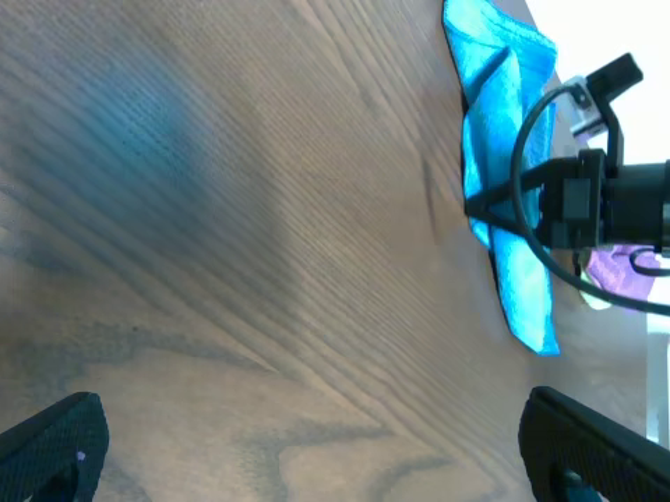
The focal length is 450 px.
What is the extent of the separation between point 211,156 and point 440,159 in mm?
214

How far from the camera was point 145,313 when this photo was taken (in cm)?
17.7

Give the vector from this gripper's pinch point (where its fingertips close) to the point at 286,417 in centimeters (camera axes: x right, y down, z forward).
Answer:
(-1.7, 5.1, 13.4)

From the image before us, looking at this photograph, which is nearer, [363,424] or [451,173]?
[363,424]

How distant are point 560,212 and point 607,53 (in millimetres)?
453

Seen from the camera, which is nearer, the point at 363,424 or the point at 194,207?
the point at 194,207

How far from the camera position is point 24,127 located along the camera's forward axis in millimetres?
149

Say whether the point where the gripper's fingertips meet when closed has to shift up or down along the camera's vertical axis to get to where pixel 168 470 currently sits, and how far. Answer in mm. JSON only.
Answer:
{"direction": "down", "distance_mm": 56}

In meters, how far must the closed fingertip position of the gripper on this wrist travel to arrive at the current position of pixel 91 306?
0.108

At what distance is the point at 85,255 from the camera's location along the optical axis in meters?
0.161

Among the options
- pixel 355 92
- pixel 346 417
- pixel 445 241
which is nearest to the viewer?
pixel 346 417

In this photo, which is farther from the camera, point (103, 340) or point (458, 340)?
point (458, 340)

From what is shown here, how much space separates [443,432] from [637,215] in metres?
0.199

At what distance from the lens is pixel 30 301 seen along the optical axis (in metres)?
0.147

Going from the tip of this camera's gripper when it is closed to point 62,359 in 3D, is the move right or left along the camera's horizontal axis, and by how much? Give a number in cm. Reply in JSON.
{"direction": "left", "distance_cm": 8.9}

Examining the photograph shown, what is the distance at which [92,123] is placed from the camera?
16.6 centimetres

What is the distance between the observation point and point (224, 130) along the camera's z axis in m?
0.212

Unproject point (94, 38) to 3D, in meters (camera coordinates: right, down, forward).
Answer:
(-0.093, -0.083, 0.169)

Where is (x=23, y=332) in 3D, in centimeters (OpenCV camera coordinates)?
(-10.5, 2.7, 14.5)

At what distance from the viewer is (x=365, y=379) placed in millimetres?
277

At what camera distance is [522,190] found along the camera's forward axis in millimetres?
344

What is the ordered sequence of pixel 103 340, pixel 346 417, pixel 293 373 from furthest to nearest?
pixel 346 417 → pixel 293 373 → pixel 103 340

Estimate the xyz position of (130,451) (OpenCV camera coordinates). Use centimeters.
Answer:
(-7.9, 7.7, 16.9)

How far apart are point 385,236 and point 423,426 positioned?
0.137 meters

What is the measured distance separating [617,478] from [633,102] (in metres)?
0.779

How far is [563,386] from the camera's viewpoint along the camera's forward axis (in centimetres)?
54.6

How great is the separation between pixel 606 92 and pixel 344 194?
0.652ft
